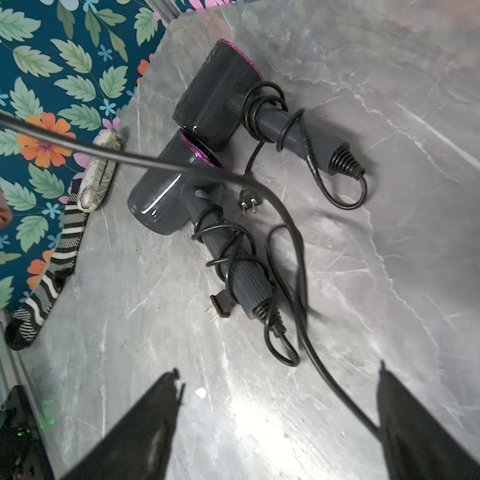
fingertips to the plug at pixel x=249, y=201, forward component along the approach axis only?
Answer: approx. 10 inches
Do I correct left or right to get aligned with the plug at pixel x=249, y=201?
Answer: left
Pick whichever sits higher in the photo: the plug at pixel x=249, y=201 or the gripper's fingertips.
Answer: the plug at pixel x=249, y=201
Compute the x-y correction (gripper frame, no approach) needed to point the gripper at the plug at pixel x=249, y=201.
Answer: left: 1 inch and down: 1 inch
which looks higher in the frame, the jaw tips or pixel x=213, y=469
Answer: the jaw tips
